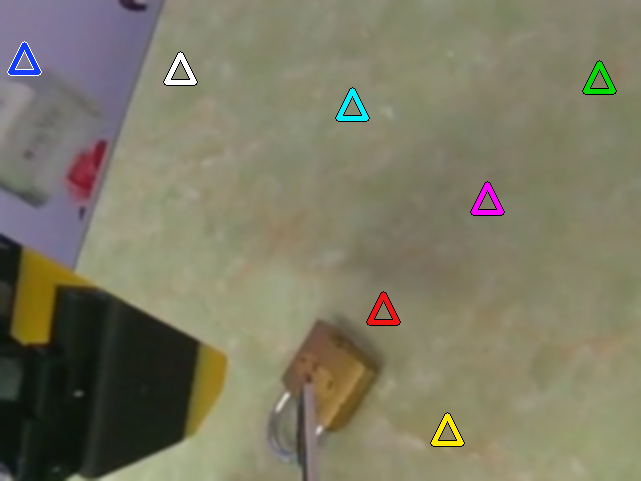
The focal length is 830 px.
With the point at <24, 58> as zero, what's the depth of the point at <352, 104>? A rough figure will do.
Roughly -0.25 m.
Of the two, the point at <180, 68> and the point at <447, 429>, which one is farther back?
The point at <180, 68>.
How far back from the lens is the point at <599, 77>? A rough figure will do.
Roughly 0.38 m.
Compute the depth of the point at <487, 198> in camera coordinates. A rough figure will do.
Roughly 0.40 m.
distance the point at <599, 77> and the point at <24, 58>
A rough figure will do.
Roughly 0.54 m.
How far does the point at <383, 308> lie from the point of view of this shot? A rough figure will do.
Roughly 0.42 m.
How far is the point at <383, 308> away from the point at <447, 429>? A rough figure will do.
Roughly 0.08 m.
